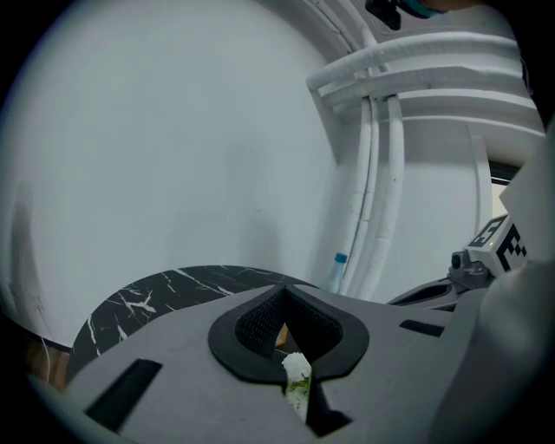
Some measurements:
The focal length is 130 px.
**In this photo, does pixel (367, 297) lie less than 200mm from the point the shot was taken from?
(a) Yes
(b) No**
b

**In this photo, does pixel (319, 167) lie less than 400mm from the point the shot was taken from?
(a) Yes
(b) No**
b

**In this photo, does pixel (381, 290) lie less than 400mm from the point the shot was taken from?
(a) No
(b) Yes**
a

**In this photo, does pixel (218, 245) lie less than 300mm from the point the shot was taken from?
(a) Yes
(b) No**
b

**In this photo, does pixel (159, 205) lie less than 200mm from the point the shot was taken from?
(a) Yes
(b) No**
b

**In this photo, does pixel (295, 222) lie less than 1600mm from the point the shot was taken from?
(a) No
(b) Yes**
b

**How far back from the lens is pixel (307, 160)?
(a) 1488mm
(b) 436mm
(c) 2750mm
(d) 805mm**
d

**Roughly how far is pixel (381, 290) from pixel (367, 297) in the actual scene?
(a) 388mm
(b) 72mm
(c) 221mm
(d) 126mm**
c

